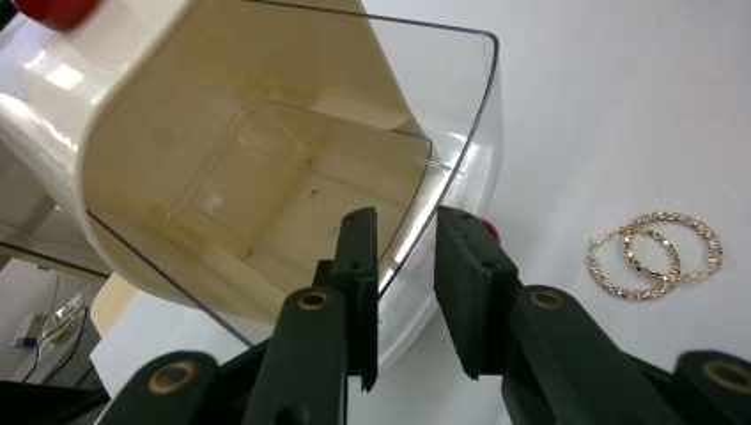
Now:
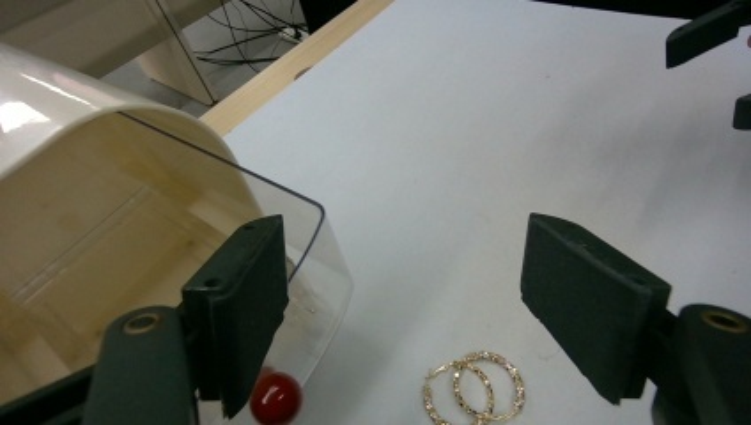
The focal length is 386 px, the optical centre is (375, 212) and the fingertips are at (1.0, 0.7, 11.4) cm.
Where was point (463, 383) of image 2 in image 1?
[635, 247]
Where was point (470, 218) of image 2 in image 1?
[610, 75]
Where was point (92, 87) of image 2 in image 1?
out of view
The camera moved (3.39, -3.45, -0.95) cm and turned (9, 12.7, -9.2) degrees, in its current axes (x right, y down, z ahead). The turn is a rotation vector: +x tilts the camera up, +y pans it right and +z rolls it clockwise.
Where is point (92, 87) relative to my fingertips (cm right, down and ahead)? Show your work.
Match in image 1: out of view, so can't triangulate
Depth by eye ≈ 13.7 cm
Right of the camera = (x − centre x) × depth / focal length = (92 − 375) × 13.7 / 386 = -10.0 cm
Down from the camera = (y − centre y) × depth / focal length = (87 − 212) × 13.7 / 386 = -4.4 cm
Offset = (right, down, depth) − fingertips = (-10.0, -4.4, 13.7) − (1.0, 0.7, 11.4) = (-11.0, -5.1, 2.3) cm
Would the fingertips close on that exact spot? no
